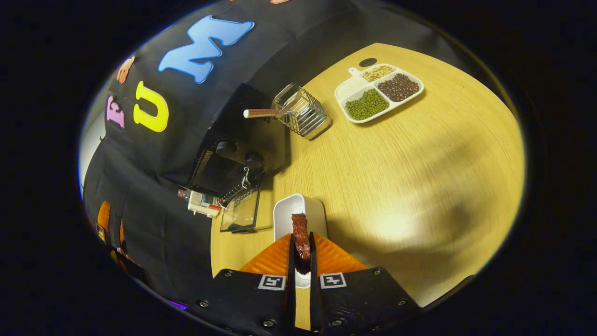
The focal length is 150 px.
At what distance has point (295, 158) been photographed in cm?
33.1

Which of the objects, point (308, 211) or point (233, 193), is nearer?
point (308, 211)

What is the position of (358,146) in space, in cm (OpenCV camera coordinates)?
(9.2, -4.3, 21.8)

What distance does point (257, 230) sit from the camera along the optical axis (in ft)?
1.171

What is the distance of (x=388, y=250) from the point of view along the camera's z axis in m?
0.131

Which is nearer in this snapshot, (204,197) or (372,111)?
(372,111)

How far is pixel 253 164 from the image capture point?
0.965 ft

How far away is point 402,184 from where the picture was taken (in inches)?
5.93

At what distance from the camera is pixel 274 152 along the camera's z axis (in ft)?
1.003

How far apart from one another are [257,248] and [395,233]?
1.118 ft

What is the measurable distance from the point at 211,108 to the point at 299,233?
0.619 meters

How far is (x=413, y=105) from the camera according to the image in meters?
0.156

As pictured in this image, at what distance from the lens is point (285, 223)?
0.230 meters

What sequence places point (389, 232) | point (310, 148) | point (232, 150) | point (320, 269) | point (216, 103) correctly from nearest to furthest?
point (320, 269) < point (389, 232) < point (232, 150) < point (310, 148) < point (216, 103)

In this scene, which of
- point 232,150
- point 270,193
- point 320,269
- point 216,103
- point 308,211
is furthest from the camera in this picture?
point 216,103

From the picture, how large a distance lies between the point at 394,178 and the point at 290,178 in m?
0.210

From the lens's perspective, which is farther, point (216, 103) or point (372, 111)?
point (216, 103)

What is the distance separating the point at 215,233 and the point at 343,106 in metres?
0.900

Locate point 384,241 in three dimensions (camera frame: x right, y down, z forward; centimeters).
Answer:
(10.3, 9.7, 14.1)

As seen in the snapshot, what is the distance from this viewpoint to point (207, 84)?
14.94 inches

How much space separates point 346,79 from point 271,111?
217 mm

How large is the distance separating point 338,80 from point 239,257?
67.4cm

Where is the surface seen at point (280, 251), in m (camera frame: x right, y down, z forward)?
(-0.016, 0.072, 0.102)
